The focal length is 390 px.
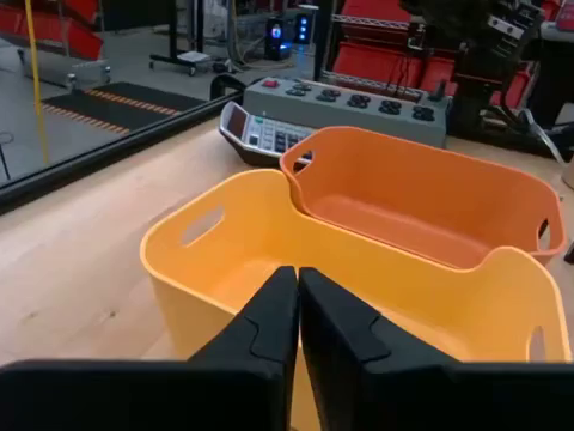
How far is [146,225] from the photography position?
355 mm

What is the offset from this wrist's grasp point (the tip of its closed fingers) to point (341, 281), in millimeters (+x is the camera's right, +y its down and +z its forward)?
(37, 31, 192)

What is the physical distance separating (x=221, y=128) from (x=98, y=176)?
0.500ft

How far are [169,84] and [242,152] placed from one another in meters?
4.366

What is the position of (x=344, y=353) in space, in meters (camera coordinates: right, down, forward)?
(0.010, 0.024, 0.069)

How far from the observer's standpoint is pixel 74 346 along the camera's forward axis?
23.4cm

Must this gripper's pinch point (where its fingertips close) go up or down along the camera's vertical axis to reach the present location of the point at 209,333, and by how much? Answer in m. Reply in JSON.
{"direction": "down", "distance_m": 0.038}

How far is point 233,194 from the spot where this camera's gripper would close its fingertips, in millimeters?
179

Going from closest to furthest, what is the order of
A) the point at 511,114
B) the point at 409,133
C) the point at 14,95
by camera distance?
the point at 409,133 < the point at 511,114 < the point at 14,95

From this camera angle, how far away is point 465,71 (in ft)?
2.073

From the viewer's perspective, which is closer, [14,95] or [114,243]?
[114,243]

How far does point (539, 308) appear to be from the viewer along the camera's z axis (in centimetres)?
21.0

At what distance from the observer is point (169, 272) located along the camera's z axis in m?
0.231

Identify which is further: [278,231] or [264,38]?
[264,38]

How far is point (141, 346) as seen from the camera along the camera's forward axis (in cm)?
24.0

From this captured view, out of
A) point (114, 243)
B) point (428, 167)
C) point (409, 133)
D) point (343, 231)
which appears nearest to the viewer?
point (343, 231)

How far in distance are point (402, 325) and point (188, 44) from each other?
6352 mm

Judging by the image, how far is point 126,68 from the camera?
15.849 feet

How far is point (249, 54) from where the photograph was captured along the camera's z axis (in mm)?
5958

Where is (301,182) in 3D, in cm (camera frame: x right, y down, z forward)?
(1.4, -3.1, 37.4)

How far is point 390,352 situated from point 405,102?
2.281 feet

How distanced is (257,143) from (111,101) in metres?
3.782

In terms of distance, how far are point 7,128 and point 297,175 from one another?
3.395 m

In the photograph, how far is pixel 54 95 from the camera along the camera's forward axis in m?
3.672

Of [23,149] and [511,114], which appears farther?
[23,149]

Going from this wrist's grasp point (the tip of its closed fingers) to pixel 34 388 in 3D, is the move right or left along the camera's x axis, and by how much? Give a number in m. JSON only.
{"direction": "left", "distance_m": 0.027}

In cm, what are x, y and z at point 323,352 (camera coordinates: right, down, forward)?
(0.8, 2.9, 8.2)
